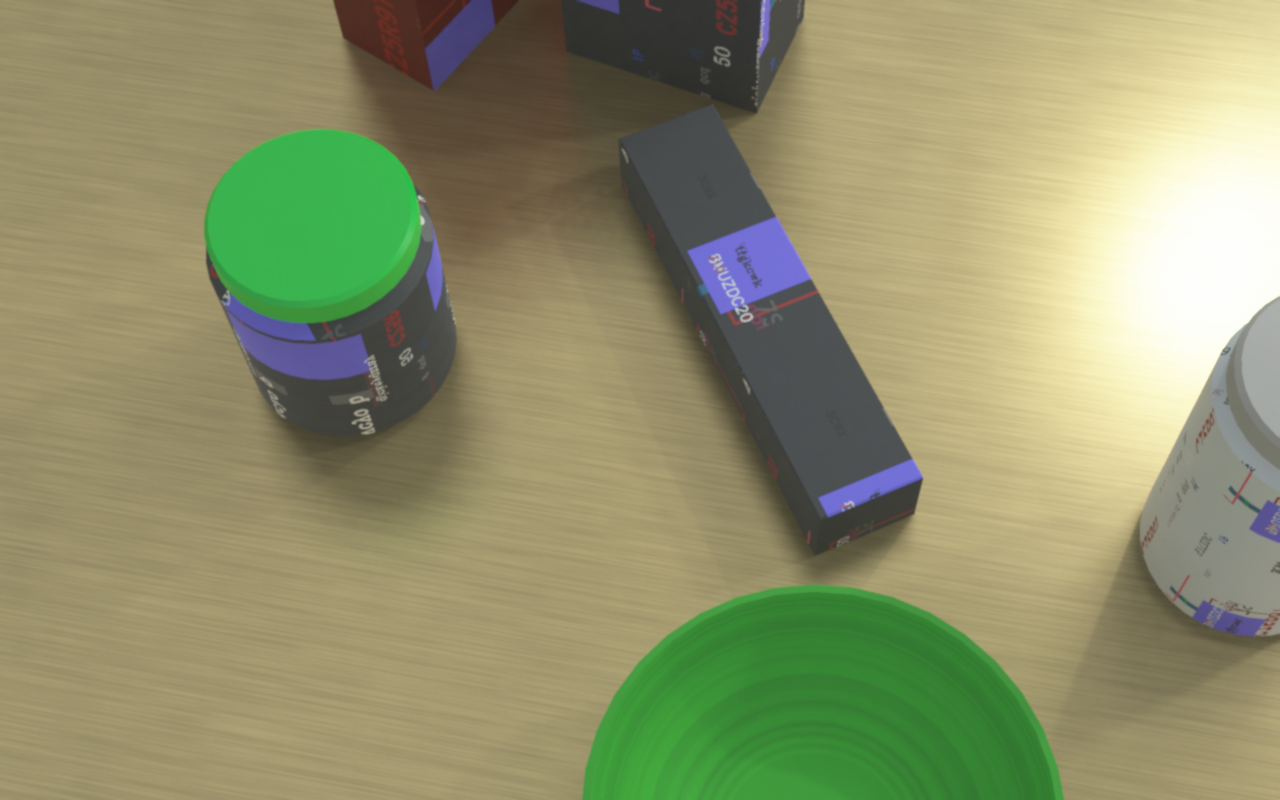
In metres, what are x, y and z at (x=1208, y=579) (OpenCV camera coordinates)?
(0.214, 0.068, 0.701)

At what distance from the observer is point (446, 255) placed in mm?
827

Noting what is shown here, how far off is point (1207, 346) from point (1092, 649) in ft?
0.493

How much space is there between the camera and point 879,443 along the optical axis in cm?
73.7

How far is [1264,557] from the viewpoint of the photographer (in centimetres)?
66.6

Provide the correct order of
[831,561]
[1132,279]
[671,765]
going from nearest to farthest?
1. [671,765]
2. [831,561]
3. [1132,279]

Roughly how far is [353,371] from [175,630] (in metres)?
0.128

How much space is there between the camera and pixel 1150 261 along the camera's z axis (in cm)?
81.5

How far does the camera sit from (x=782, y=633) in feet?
2.318

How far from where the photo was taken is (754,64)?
0.826 metres

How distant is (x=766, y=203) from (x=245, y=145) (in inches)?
9.74

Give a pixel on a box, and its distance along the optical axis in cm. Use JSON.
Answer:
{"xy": [768, 331], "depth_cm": 76.2}

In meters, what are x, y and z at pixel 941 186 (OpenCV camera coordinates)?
(0.136, -0.096, 0.837)

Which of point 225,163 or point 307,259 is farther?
point 225,163

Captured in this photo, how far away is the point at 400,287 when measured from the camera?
0.714 m

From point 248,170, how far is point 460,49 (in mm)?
179

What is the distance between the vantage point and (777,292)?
771mm

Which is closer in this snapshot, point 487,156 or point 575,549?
point 575,549
